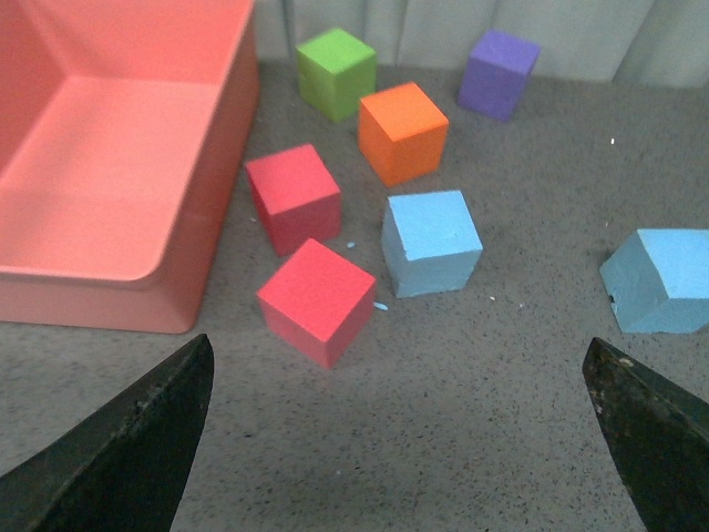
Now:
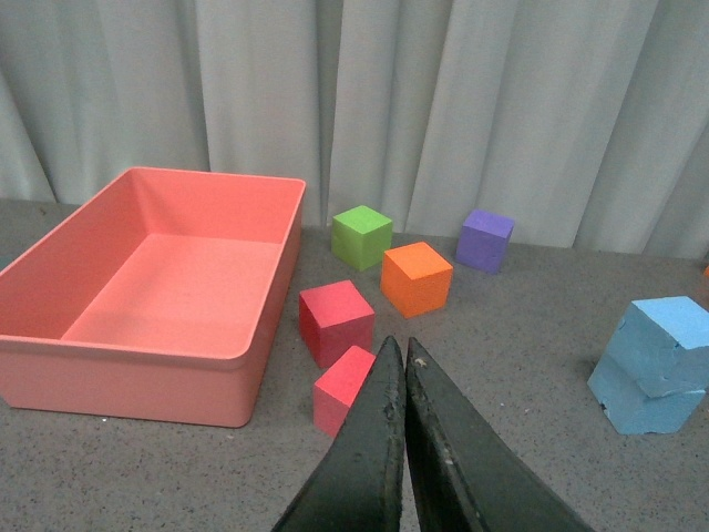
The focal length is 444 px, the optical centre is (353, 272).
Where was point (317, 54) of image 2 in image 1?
out of view
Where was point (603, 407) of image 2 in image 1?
[611, 300]
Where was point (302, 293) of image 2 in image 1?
[250, 165]
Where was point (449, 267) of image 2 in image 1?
[443, 121]
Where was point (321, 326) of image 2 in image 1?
[271, 212]
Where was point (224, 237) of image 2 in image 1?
[166, 79]
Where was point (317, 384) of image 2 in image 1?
[260, 292]
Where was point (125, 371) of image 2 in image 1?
[19, 289]
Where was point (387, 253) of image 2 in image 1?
[364, 101]
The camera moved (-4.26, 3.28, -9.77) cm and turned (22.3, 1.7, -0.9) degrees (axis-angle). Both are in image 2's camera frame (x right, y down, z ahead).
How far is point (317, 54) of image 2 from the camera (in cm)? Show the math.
Match in image 1: out of view, so can't triangulate
Depth by eye ≈ 57.8 cm
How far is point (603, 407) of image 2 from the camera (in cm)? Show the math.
Match in image 1: (611, 300)
Lens distortion: small
Corrected for the turn = (611, 300) rotated by (-22.3, -1.7, 0.9) degrees = (619, 490)
Shift in y = 490 - 407 = 83 px
Pixels from centre = 490 - 272 = 218 px
Depth = (focal length · move down - pixels from centre · move ahead) / shift = (444 · 3.28 - 218 · (-9.77)) / 83 = (1456.32 - (-2129.86)) / 83 = 3586.18 / 83 = 43.2 cm
